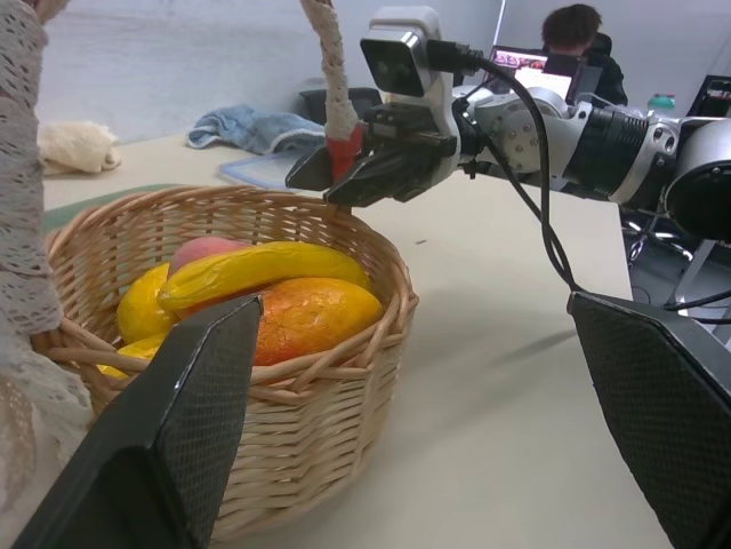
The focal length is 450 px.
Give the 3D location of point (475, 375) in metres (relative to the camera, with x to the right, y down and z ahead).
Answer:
(0.086, 0.074, 0.336)

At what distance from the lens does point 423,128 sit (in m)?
0.303

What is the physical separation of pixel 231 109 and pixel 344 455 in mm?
901

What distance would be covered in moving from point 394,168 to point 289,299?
4.60 inches

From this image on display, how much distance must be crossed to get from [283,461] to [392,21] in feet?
0.823

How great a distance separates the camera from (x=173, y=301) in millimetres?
239

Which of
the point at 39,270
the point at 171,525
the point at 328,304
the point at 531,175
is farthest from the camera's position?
the point at 531,175

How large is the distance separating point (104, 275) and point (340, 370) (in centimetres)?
19.0

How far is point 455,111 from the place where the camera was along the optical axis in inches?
12.92

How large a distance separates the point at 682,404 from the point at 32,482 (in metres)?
0.254

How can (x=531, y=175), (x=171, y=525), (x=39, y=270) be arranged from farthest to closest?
(x=531, y=175) → (x=39, y=270) → (x=171, y=525)

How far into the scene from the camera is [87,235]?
10.68 inches

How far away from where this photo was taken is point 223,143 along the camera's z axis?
0.906 metres

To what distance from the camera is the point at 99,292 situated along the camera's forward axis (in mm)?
283

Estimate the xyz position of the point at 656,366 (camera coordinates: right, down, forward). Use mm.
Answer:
(48, 14, 71)

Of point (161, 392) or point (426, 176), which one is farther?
point (426, 176)

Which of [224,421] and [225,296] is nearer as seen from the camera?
[224,421]

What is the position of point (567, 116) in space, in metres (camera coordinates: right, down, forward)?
(0.152, -0.119, 0.328)

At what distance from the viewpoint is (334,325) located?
23.0 cm

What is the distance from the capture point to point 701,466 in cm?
6.2

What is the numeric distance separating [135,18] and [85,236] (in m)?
0.710

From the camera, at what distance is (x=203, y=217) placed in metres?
0.333

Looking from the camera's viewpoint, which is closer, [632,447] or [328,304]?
[632,447]
